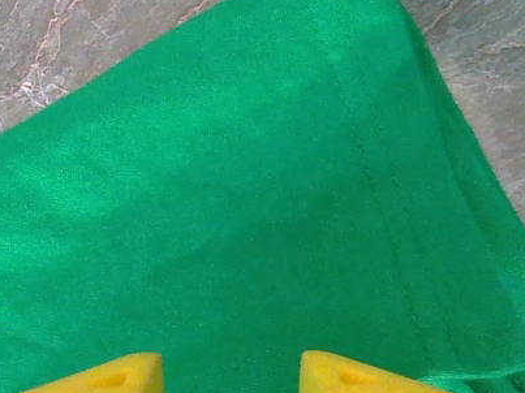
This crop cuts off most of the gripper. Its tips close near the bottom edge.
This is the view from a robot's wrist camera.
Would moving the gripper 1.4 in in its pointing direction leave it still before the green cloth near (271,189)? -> yes
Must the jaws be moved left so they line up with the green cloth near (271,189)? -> no
